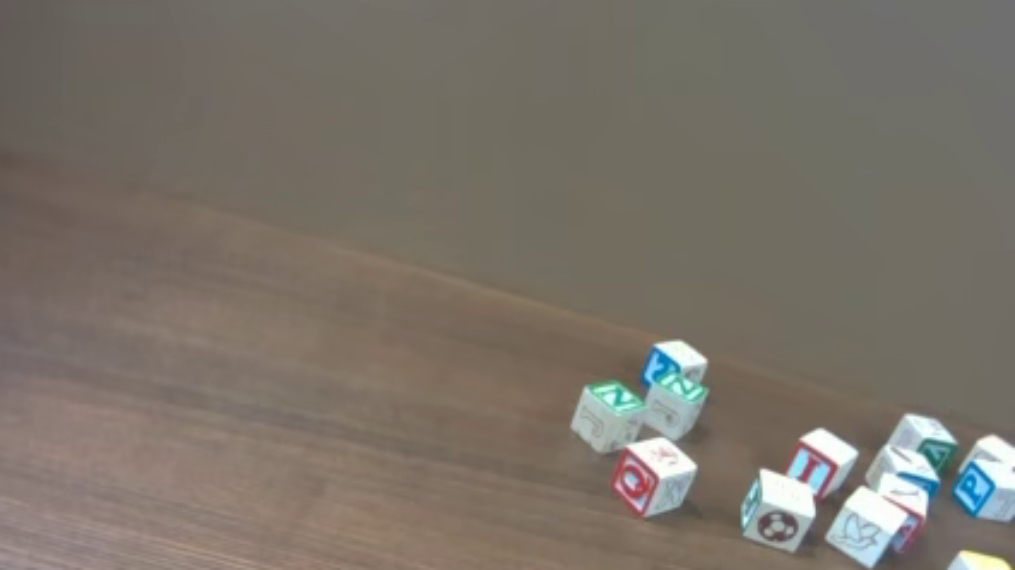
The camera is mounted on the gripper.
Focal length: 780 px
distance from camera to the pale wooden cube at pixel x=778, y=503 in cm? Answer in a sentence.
The depth at the pale wooden cube at pixel x=778, y=503 is 41.9 cm.
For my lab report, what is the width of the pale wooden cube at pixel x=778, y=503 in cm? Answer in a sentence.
The real width of the pale wooden cube at pixel x=778, y=503 is roughly 3.7 cm.
